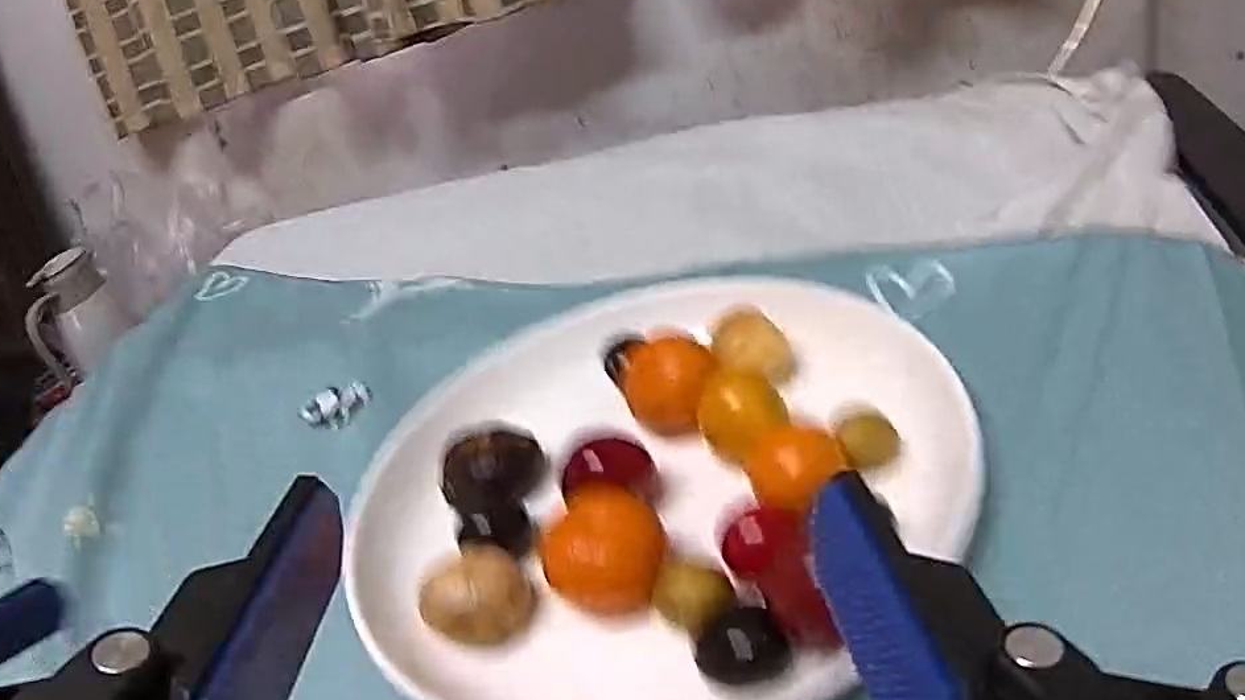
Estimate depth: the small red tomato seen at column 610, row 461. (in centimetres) The small red tomato seen at column 610, row 461 sits about 31.4 centimetres away.
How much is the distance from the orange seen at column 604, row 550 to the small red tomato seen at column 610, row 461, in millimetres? That's roughly 48 millimetres.
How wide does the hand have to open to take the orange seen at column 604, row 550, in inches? The orange seen at column 604, row 550: about 1.7 inches.
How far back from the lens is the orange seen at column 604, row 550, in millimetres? The camera is 273 millimetres from the orange seen at column 604, row 550.
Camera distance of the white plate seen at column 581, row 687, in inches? That's 10.3 inches.
